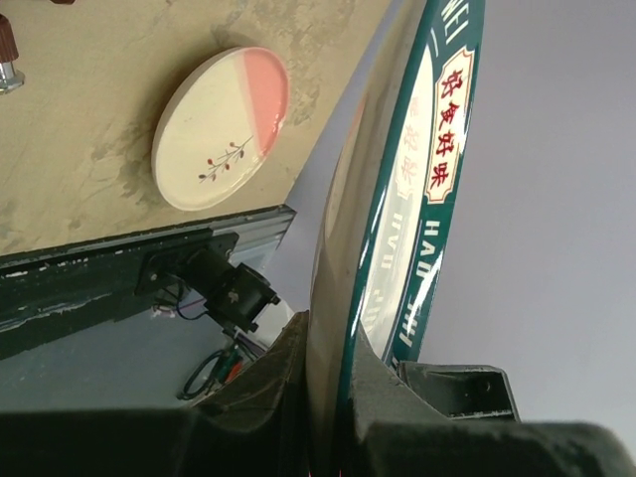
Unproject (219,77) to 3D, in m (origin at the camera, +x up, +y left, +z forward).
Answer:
(0.164, 0.100, 0.443)

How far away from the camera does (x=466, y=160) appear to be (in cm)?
74.6

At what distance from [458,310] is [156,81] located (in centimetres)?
62.7

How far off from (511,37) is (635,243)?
0.396 meters

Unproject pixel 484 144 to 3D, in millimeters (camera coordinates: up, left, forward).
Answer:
(164, -292, 730)

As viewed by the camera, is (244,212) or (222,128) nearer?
(222,128)

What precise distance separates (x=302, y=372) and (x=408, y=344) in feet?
0.433

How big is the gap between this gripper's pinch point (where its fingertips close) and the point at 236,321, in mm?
459

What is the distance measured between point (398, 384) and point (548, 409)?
2.716ft

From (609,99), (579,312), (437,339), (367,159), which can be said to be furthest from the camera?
(437,339)

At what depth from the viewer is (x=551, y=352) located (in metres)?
0.728

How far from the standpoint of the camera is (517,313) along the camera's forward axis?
0.745 meters

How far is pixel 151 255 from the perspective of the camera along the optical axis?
1.860 feet

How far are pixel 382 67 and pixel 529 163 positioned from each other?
71.1 centimetres

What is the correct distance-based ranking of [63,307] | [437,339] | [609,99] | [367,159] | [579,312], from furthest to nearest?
1. [437,339]
2. [579,312]
3. [609,99]
4. [63,307]
5. [367,159]

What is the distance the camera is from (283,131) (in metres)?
0.677

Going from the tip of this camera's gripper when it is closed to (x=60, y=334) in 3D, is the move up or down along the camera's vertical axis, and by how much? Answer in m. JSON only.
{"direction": "down", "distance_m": 0.085}

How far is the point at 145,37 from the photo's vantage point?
377 mm

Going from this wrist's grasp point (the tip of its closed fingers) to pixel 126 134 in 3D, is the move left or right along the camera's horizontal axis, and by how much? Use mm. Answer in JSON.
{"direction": "left", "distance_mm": 188}

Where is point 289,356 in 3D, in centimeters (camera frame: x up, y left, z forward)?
(-2.6, 0.6, 9.6)

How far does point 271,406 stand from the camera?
6.8 centimetres

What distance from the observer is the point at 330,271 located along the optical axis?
0.292 feet

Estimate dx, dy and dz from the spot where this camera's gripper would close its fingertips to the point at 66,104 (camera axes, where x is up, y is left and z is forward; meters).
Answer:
(0.132, 0.205, 0.208)

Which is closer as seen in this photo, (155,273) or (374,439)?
(374,439)

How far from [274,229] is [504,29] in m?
0.548

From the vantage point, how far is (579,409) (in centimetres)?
72.1
